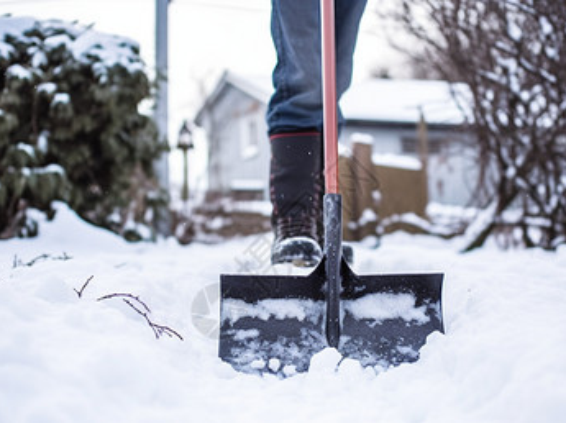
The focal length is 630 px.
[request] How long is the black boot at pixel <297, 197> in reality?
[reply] 0.31 metres
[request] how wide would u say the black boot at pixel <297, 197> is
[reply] 0.12 metres
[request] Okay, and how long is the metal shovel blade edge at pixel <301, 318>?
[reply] 0.46 metres
